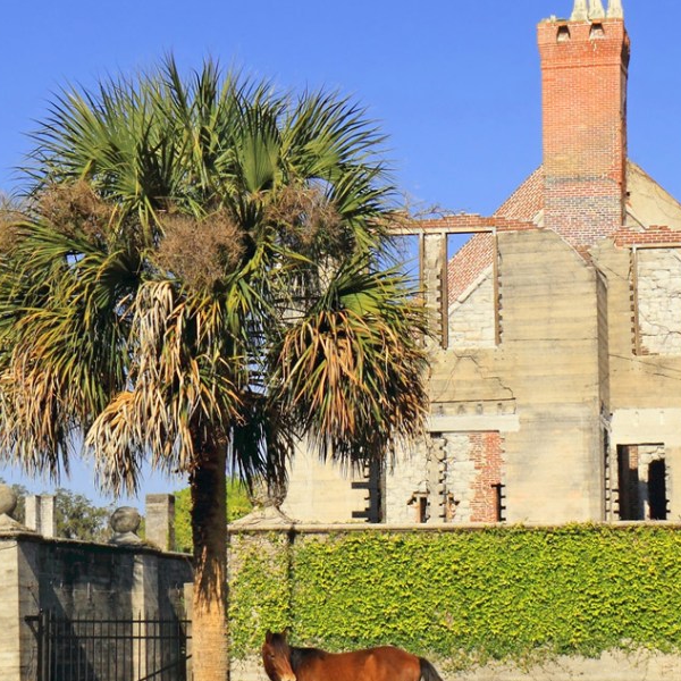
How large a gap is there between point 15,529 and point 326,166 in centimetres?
842

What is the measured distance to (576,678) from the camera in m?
22.1

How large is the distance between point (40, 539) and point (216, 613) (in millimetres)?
6884

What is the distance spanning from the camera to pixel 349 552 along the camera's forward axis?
75.7 ft

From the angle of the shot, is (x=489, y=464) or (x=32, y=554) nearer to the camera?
(x=32, y=554)

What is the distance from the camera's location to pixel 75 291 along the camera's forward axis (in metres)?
15.2

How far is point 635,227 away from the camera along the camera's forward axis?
121 ft

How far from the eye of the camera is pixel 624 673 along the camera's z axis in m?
21.9

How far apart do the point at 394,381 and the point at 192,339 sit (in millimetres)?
2035

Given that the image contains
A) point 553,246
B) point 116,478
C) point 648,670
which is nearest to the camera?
point 116,478

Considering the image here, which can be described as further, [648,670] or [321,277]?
[648,670]

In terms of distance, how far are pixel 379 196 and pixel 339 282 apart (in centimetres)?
110

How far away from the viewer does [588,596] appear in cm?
2223

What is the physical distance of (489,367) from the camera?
33455 mm

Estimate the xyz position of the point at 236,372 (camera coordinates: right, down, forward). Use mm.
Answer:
(-1011, 316, 15181)

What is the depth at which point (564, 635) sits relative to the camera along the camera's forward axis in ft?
72.8

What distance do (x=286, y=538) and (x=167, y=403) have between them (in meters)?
8.98

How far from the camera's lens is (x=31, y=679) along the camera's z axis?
21288 millimetres

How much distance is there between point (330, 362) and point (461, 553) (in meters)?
8.75

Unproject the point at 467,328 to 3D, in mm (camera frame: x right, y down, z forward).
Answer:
(2790, -262, 34337)

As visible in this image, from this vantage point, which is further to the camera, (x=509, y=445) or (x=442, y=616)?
(x=509, y=445)

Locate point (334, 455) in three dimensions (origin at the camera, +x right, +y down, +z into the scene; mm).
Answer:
(-65, 1196, 16142)

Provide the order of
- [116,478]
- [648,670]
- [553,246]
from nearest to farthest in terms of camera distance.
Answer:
[116,478] < [648,670] < [553,246]
